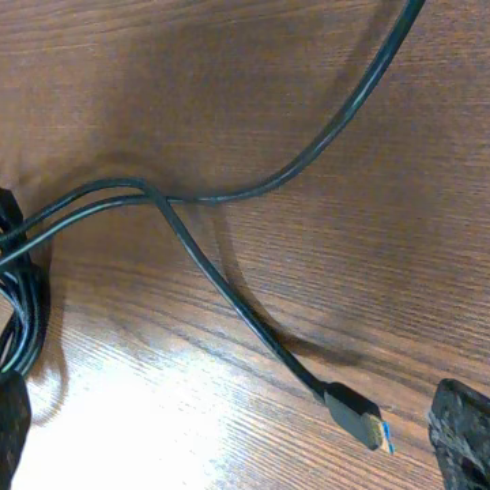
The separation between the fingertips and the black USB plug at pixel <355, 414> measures 0.075 m.
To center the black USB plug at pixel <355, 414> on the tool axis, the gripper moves 0.042 m to the right and 0.045 m down.
